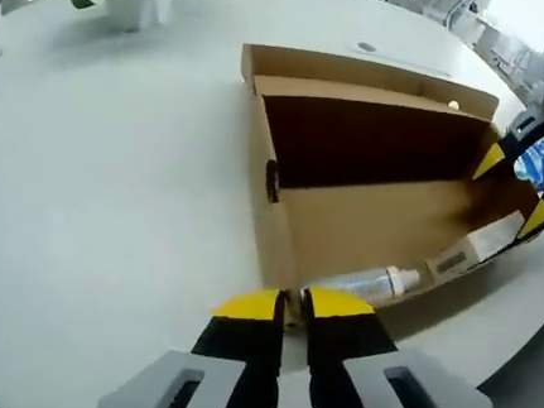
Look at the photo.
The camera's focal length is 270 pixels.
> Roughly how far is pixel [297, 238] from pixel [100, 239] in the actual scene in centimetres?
~17 cm
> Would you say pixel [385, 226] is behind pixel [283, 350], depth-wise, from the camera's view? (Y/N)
Y
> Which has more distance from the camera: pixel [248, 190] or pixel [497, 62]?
pixel [497, 62]
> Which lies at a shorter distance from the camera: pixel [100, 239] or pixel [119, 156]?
pixel [100, 239]
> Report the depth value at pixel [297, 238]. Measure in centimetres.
~23 cm
